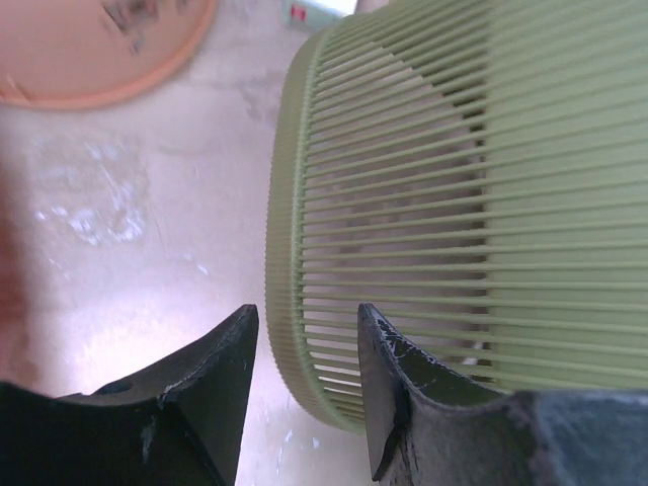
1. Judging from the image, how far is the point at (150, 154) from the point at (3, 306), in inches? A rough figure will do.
6 inches
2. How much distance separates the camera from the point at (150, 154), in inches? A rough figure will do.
12 inches
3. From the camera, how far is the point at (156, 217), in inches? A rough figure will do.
11 inches
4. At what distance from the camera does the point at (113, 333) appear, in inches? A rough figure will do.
11 inches
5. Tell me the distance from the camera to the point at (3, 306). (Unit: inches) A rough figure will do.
10 inches
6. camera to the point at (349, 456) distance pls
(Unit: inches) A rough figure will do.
12 inches
